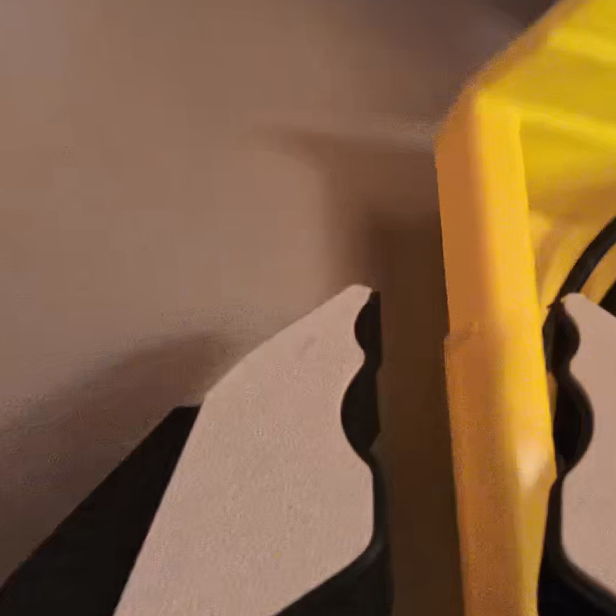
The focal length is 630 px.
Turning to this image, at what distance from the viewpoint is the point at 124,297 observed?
18.6 centimetres

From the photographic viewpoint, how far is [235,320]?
0.19 m

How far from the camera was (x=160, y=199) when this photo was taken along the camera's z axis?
0.20 m

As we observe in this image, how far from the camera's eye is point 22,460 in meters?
0.17
